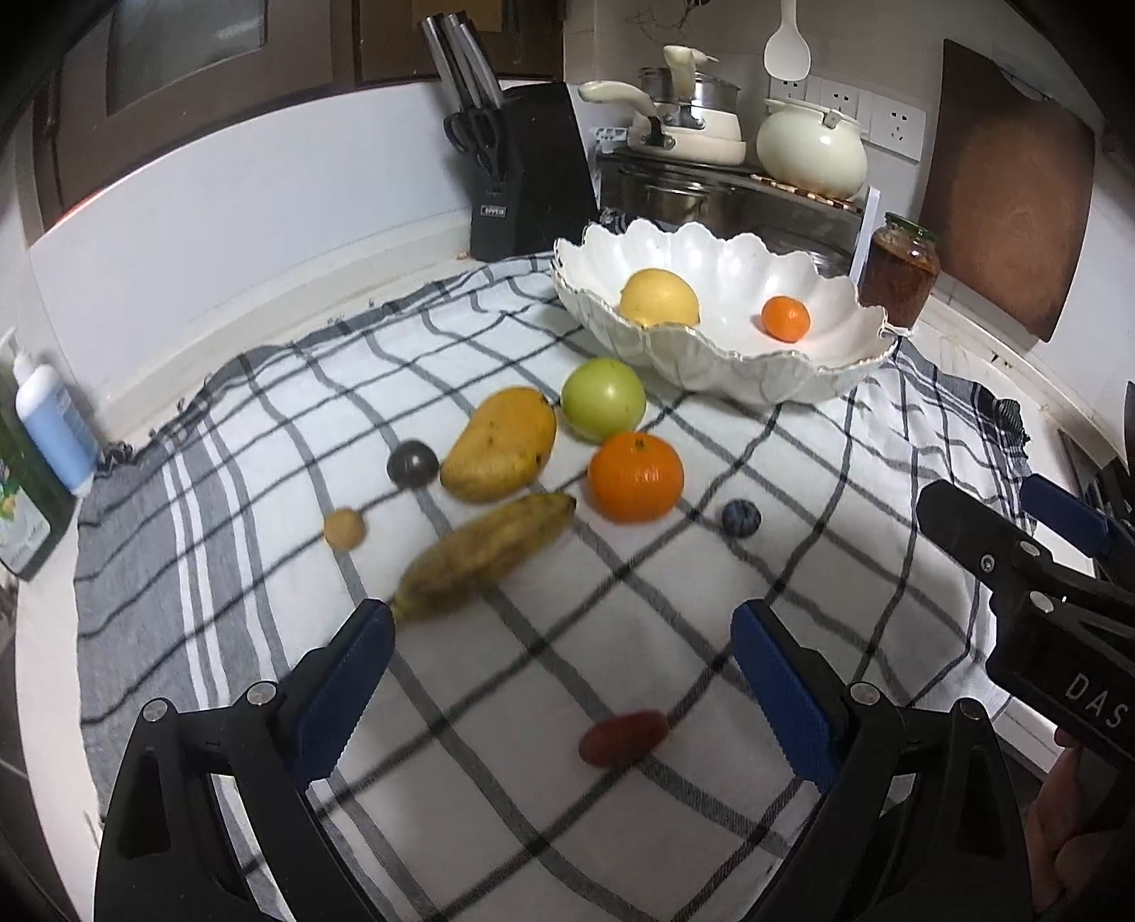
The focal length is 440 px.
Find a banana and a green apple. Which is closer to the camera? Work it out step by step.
Banana: pixel (483, 555), depth ≈ 17.9 cm
Green apple: pixel (604, 399), depth ≈ 23.2 cm
Depths: 17.9 < 23.2
Closer to the camera: banana
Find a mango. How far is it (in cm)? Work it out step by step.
Location: (501, 445)
Edge pixels: (467, 425), (540, 472)
Size in the image = √((540 - 467)² + (472 - 425)²) = 87 px
Actual size ≈ 4.6 cm
Distance from the camera = focal length · actual size / size in the image = 440 · 4.6 / 87 = 23.3 cm
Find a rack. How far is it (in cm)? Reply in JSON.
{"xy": [814, 202], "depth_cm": 37.6}
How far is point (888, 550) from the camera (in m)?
0.20
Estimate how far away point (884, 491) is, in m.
0.23
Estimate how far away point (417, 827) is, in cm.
11.9
